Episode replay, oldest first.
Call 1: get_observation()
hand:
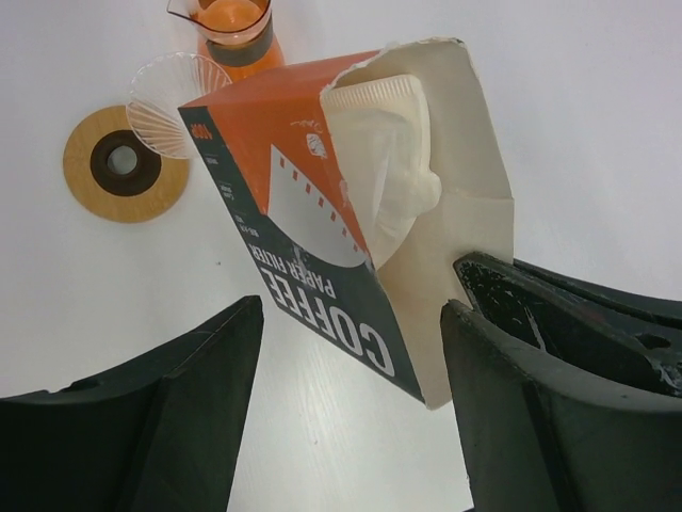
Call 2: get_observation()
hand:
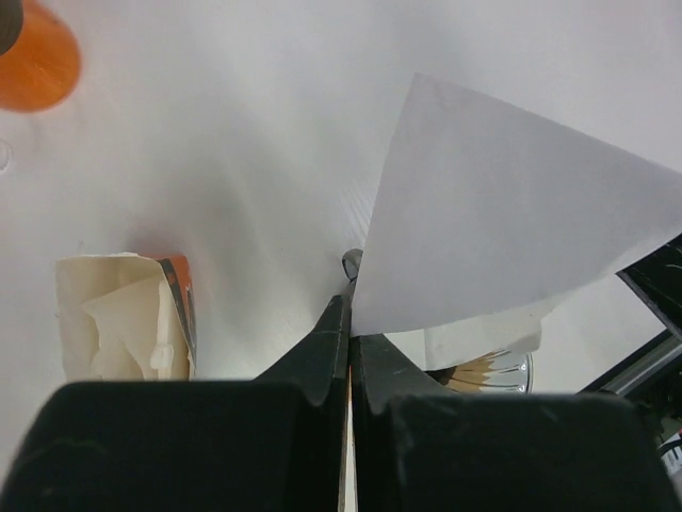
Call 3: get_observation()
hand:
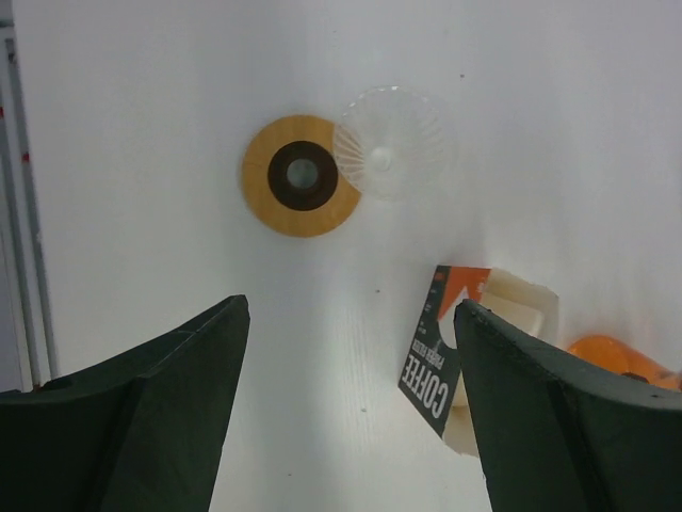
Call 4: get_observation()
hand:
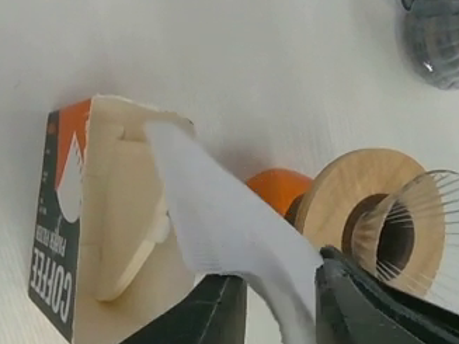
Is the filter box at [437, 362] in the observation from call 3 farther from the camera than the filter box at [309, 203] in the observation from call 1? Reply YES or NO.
YES
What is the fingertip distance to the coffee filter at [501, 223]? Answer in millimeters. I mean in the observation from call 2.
~59 millimeters
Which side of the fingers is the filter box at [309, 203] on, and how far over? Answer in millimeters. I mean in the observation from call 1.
left by 14 millimeters
